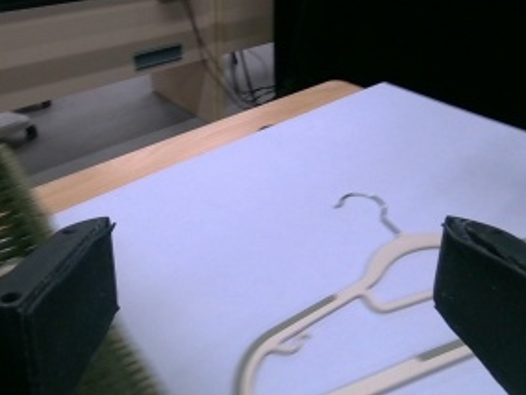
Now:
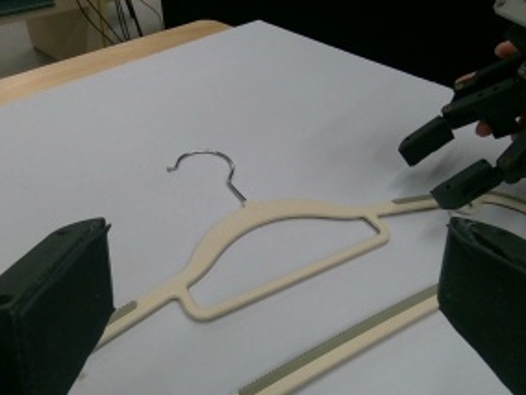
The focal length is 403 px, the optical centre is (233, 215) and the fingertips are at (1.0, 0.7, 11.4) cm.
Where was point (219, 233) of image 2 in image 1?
[384, 254]
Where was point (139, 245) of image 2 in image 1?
[325, 260]
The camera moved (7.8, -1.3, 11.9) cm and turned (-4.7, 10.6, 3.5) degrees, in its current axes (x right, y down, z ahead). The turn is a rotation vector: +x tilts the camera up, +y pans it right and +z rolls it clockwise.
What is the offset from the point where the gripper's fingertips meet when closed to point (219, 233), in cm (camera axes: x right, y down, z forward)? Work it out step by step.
In image 1: (384, 254)
Lens distortion: small
Corrected for the turn = (384, 254) rotated by (4.7, -10.6, -3.5) degrees = (304, 213)
Parallax in x = 304 − 219 = 85 px
Pixels from centre = 304 − 233 = 71 px
Depth = (focal length × move right − pixels from centre × move ahead) ÷ parallax = (403 × 7.8 − 71 × 11.9) ÷ 85 = (3143.4 − 844.9) ÷ 85 = 2298.5 ÷ 85 = 27.0 cm
Right of the camera = (x − centre x) × depth ÷ focal length = (219 − 233) × 27.0 ÷ 403 = -0.9 cm
Down from the camera = (y − centre y) × depth ÷ focal length = (233 − 215) × 27.0 ÷ 403 = 1.2 cm
From the fingertips = (right, down, depth) − fingertips = (-0.9, 1.2, 27.0) − (1.0, 0.7, 11.4) = (-1.9, 0.5, 15.6) cm
Would the fingertips close on that exact spot? no
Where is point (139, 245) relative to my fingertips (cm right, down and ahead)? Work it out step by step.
In image 1: (325, 260)
Lens distortion: small
Corrected for the turn = (325, 260) rotated by (4.7, -10.6, -3.5) degrees = (250, 223)
Parallax in x = 250 − 139 = 111 px
Pixels from centre = 250 − 233 = 17 px
Depth = (focal length × move right − pixels from centre × move ahead) ÷ parallax = (403 × 7.8 − 17 × 11.9) ÷ 111 = (3143.4 − 202.3) ÷ 111 = 2941.1 ÷ 111 = 26.5 cm
Right of the camera = (x − centre x) × depth ÷ focal length = (139 − 233) × 26.5 ÷ 403 = -6.2 cm
Down from the camera = (y − centre y) × depth ÷ focal length = (245 − 215) × 26.5 ÷ 403 = 2.0 cm
From the fingertips = (right, down, depth) − fingertips = (-6.2, 2.0, 26.5) − (1.0, 0.7, 11.4) = (-7.2, 1.3, 15.1) cm
Would the fingertips close on that exact spot? no
